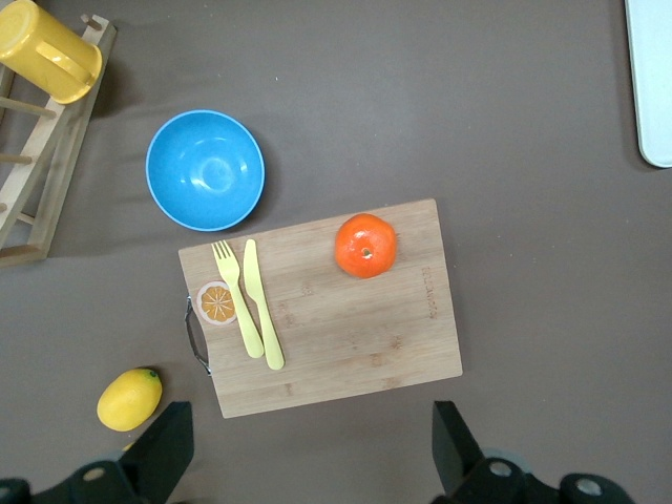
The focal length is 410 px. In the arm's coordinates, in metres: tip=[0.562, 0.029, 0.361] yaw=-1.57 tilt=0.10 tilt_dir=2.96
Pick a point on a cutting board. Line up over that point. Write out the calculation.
Cutting board: pixel (355, 336)
Where the gripper would land: (335, 259)
Gap right in the image: about 0.023 m
Gap up in the image: about -0.111 m
Image right, in the arm's axes = (cos(yaw), sin(yaw)) = (cos(-1.57), sin(-1.57)) = (0.001, -1.000)
Image up, in the arm's axes = (-sin(yaw), cos(yaw)) = (1.000, 0.001)
Move = gap right * image right + gap up * image up = 0.023 * (0.001, -1.000) + (-0.111) * (1.000, 0.001) = (-0.111, -0.023) m
New position = tip + move = (0.562, 0.029) + (-0.111, -0.023) = (0.451, 0.006) m
Distance to move = sqrt((-0.111)^2 + (-0.023)^2) = 0.113 m
Lined up to begin with (within 0.02 m)? 0.113 >= 0.02, so no
